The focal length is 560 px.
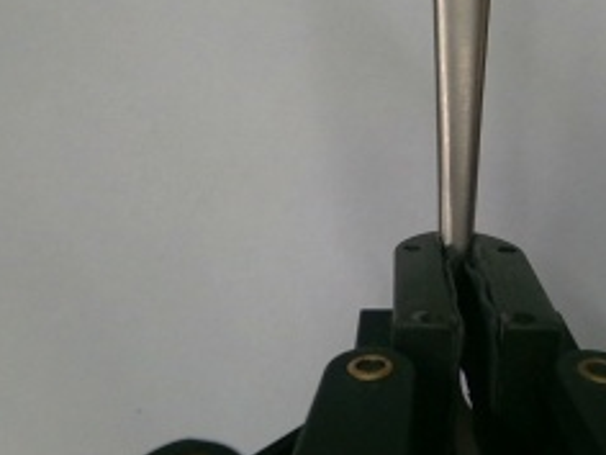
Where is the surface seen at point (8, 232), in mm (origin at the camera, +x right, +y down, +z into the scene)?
(-82, 2, 174)

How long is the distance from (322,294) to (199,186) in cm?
4.7

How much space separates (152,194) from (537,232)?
0.348 ft

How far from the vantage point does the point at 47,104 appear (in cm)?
18.3

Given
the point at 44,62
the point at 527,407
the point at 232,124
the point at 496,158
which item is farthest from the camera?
the point at 44,62

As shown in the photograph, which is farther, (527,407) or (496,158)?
(496,158)

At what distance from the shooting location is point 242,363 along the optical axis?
14.6 cm

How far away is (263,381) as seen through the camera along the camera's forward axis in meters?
0.14

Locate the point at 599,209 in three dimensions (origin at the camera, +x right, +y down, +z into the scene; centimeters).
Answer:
(7.6, -0.5, 13.3)

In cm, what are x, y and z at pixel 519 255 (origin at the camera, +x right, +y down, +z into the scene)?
(3.6, 0.5, 8.8)

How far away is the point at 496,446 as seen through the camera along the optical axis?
0.235 feet

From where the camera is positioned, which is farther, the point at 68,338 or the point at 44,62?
the point at 44,62

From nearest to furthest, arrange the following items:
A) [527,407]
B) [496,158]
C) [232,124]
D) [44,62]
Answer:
1. [527,407]
2. [496,158]
3. [232,124]
4. [44,62]

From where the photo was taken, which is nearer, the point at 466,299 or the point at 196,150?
the point at 466,299

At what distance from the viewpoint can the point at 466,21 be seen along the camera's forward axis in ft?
0.27

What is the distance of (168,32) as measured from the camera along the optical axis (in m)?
0.18

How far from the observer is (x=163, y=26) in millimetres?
182

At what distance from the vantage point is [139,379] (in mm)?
152

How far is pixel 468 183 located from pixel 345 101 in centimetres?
7.7

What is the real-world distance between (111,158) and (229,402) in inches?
3.10

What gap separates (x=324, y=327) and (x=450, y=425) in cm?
7.1

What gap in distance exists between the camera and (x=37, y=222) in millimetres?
173

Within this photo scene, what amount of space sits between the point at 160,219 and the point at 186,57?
5.1cm
